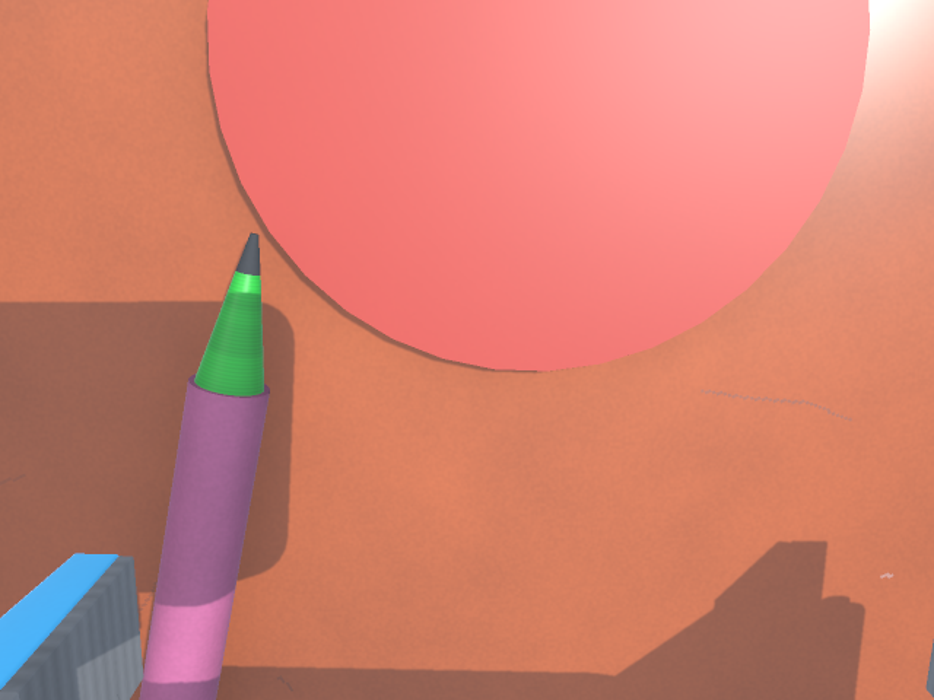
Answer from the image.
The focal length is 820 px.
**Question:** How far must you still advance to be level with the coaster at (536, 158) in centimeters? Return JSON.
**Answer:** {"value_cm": 2.7}

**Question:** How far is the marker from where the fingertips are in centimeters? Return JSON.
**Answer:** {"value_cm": 5.3}

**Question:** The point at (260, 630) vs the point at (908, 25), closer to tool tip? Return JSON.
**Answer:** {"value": "point at (260, 630)"}

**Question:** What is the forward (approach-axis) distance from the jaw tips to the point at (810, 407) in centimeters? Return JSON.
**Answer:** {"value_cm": 3.0}

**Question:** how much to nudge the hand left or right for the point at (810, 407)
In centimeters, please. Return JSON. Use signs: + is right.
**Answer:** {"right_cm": 4.6}

